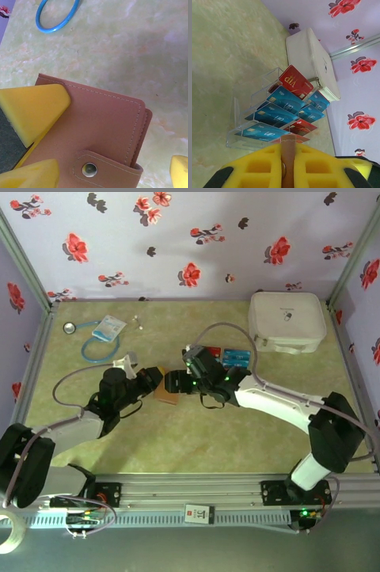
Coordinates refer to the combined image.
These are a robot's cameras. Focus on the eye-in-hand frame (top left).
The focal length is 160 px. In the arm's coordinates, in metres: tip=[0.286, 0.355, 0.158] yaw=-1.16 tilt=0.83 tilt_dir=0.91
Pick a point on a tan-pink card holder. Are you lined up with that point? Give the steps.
Tan-pink card holder: pixel (101, 126)
Spot straight below the gripper: (123, 162)
Gap right in the image: about -0.010 m
Gap up in the image: about 0.023 m
Image right, in the arm's axes = (cos(yaw), sin(yaw)) = (cos(-1.16), sin(-1.16)) = (0.399, -0.917)
Image up, in the arm's axes = (-sin(yaw), cos(yaw)) = (0.917, 0.399)
Move = gap right * image right + gap up * image up = -0.010 * (0.399, -0.917) + 0.023 * (0.917, 0.399) = (0.017, 0.018) m
Goal = tip + move = (0.286, 0.355) + (0.017, 0.018) = (0.303, 0.373) m
Distance to move = sqrt(0.017^2 + 0.018^2) = 0.025 m
Lined up (within 0.02 m)? 0.025 >= 0.02, so no
